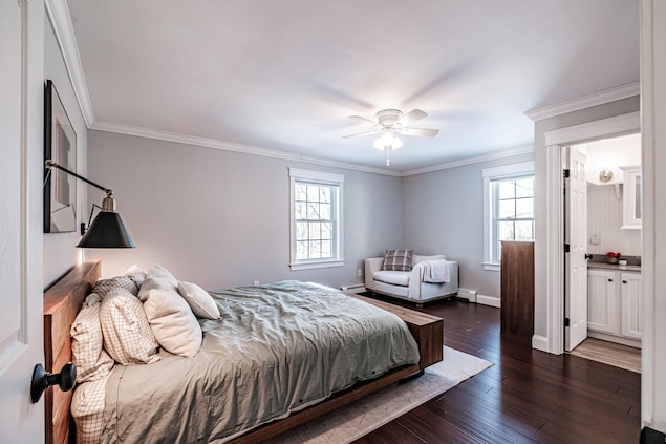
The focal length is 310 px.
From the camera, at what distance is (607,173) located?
3.79m

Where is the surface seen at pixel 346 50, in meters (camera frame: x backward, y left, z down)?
(-2.12, -0.09, -1.18)

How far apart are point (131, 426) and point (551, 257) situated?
3.63m

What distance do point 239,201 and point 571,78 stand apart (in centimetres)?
398

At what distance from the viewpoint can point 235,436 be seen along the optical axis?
1634 millimetres

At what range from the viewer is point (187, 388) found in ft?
5.05

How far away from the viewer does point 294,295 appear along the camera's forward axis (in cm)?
309

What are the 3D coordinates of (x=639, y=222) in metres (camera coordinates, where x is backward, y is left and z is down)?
(-3.60, -3.60, 0.00)

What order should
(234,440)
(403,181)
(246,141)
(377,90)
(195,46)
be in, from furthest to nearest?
(403,181) → (246,141) → (377,90) → (195,46) → (234,440)

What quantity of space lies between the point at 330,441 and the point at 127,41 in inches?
113

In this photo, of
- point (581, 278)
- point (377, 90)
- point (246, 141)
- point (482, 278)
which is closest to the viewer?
point (377, 90)

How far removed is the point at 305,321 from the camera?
226 cm

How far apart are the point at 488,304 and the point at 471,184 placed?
81.4 inches

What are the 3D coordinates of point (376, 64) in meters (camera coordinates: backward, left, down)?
(-2.29, -0.32, -1.18)

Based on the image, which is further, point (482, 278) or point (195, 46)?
point (482, 278)

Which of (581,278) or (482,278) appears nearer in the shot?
(581,278)

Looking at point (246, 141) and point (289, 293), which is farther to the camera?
point (246, 141)

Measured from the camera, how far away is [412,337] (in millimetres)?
2530

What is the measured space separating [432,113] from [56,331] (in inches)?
133

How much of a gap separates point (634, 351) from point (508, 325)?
1143mm

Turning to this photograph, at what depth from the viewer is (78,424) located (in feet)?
4.49

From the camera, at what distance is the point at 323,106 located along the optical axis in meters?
3.07

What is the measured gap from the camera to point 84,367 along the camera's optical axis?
1481 millimetres
